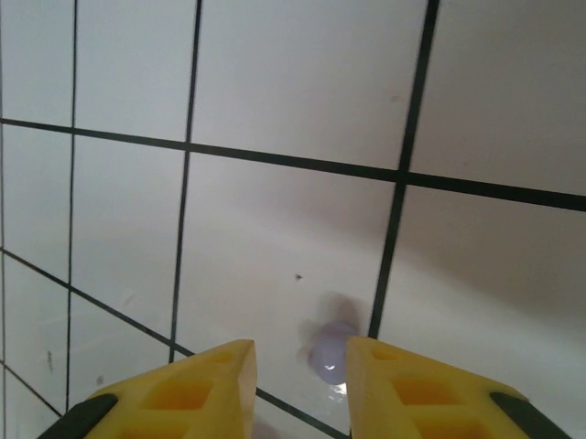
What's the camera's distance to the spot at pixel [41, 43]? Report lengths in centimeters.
About 22.7 centimeters
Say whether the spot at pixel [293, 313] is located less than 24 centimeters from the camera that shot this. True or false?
True
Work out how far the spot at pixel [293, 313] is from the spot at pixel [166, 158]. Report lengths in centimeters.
About 9.6 centimeters
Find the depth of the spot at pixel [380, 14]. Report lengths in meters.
About 0.116 meters
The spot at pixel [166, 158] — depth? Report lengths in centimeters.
About 17.5 centimeters
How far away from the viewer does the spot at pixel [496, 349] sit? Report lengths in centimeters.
About 10.7 centimeters
